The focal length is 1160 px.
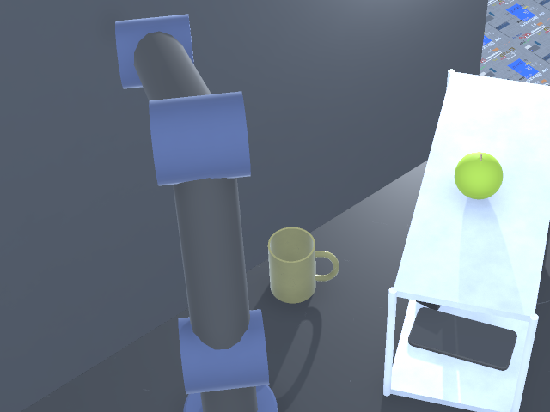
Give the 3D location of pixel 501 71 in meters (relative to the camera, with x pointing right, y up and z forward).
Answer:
(0.645, 0.383, 3.302)

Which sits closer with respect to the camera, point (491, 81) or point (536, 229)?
point (536, 229)

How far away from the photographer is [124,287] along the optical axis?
2.20 meters

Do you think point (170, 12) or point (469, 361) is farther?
point (170, 12)

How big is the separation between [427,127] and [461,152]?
886 millimetres

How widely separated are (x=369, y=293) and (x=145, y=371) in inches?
14.53

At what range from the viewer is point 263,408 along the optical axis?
5.366ft

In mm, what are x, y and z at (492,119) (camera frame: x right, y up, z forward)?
(326, 129, 1734)

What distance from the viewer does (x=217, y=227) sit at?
139.9 cm

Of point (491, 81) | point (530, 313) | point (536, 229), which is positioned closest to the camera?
point (530, 313)

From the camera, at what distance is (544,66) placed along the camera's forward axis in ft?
10.86

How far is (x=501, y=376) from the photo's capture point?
1.69m

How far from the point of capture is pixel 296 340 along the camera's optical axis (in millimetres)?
1759

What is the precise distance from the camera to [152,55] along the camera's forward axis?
1.61 meters

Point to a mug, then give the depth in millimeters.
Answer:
[298, 274], 1759 millimeters

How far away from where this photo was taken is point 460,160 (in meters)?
1.61

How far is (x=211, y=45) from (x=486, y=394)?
29.44 inches

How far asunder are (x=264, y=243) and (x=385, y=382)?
0.80 m
